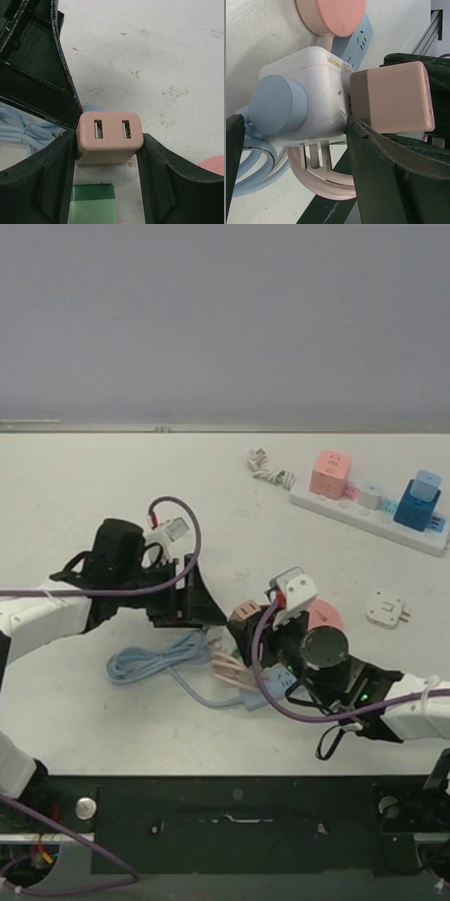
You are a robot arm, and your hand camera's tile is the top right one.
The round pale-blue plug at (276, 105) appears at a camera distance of 14.1cm.
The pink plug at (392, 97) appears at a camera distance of 14.1cm.
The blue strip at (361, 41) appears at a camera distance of 31.1cm.
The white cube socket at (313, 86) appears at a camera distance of 14.7cm.
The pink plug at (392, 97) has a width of 4.4cm.
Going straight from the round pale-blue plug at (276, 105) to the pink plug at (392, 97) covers 6.7cm.
